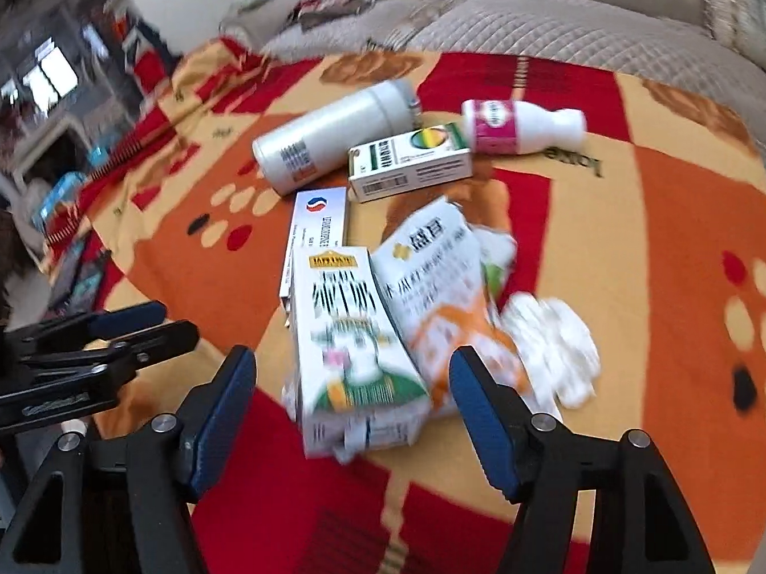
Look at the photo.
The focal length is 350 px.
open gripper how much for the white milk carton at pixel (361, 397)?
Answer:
44 millimetres.
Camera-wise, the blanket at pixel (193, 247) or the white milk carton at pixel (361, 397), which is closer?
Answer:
The white milk carton.
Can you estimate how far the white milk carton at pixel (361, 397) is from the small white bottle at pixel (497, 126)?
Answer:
243 millimetres.
